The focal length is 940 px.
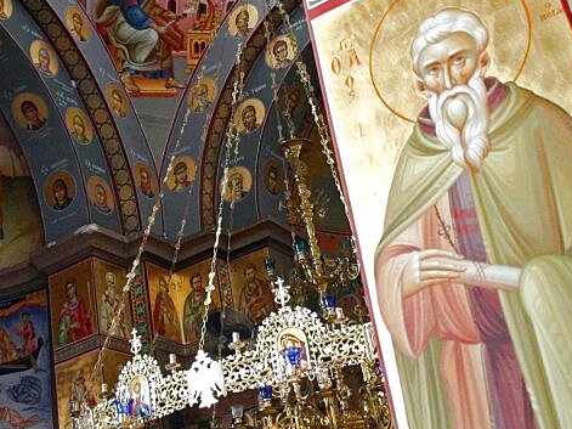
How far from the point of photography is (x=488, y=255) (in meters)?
4.45

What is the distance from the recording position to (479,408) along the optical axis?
4320 mm

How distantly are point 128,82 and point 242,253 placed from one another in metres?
2.97

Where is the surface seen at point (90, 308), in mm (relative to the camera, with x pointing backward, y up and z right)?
(-11918, -1187, -2484)

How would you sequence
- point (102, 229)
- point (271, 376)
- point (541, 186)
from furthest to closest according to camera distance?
point (102, 229) > point (271, 376) > point (541, 186)

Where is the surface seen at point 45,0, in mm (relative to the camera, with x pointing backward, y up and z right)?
(-12307, 2856, -3212)

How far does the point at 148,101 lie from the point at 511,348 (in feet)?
32.7

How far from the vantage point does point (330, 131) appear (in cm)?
508

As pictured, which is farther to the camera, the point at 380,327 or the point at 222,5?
the point at 222,5

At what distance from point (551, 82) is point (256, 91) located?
9428 millimetres

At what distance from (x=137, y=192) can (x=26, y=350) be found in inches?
102

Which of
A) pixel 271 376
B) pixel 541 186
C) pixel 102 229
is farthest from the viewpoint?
pixel 102 229

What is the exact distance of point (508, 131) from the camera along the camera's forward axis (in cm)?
451

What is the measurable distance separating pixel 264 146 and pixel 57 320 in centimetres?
389

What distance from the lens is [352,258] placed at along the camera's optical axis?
455 inches

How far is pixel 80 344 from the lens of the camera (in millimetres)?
11801

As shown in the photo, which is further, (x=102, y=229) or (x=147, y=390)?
(x=102, y=229)

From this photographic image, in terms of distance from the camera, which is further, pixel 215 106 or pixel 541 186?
pixel 215 106

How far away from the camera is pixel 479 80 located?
4629mm

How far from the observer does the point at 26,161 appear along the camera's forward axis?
12.8 metres

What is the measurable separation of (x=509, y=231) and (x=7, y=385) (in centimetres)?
941

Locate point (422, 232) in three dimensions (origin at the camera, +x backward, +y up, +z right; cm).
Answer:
(-464, -9, 65)

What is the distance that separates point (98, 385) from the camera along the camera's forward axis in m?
11.1
